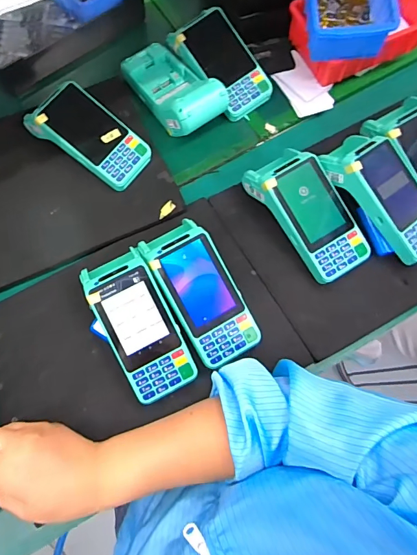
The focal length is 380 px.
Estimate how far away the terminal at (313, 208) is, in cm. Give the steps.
Opposite edges: (273, 160), (344, 274)
Physical size ≈ 16.6 cm
Size in pixels = √((344 - 273)² + (274 - 160)²) = 134 px
Depth = focal length × physical size / size in pixels = 380 × 16.6 / 134 = 47.1 cm
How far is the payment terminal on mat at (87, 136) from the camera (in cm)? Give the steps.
Opposite edges: (44, 101), (136, 178)
Physical size ≈ 16.2 cm
Size in pixels = √((136 - 44)² + (178 - 101)²) = 120 px
Depth = focal length × physical size / size in pixels = 380 × 16.2 / 120 = 51.3 cm
